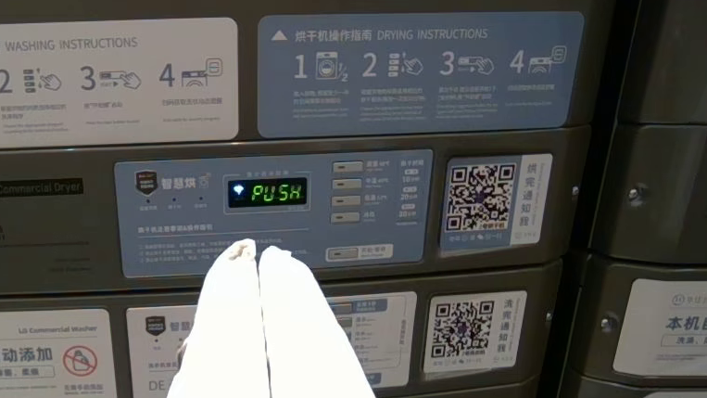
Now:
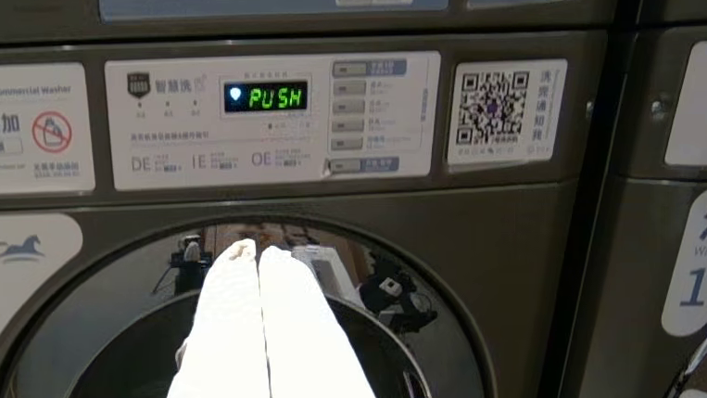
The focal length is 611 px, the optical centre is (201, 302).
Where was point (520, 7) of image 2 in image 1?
[484, 254]
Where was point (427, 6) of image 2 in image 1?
[404, 259]
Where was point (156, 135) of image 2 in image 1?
[170, 364]
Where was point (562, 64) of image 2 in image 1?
[522, 294]
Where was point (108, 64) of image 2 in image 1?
[129, 310]
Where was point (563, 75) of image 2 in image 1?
[524, 302]
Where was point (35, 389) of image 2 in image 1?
out of view
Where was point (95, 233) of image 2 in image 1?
out of view
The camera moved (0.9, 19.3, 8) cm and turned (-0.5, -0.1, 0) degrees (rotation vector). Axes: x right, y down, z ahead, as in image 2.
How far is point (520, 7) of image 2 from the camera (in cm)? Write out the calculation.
In image 1: (484, 254)
Lens distortion: small
Corrected for the turn = (484, 254) rotated by (0.5, 0.1, 0) degrees = (486, 249)
Disparity in y = 249 - 7 = 242 px
Pixels from centre = 249 - 302 = -53 px
Depth = (focal length * move down - pixels from centre * move ahead) / disparity = (611 * 19.3 - (-53) * 8) / 242 = (11792.3 - (-424)) / 242 = 12216.3 / 242 = 50.5 cm
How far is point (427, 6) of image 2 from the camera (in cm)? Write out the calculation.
In image 1: (404, 259)
Lens distortion: small
Corrected for the turn = (404, 259) rotated by (0.5, 0.1, 0) degrees = (405, 254)
Disparity in y = 254 - 6 = 248 px
Pixels from centre = 254 - 302 = -48 px
Depth = (focal length * move down - pixels from centre * move ahead) / disparity = (611 * 19.3 - (-48) * 8) / 248 = (11792.3 - (-384)) / 248 = 12176.3 / 248 = 49.1 cm
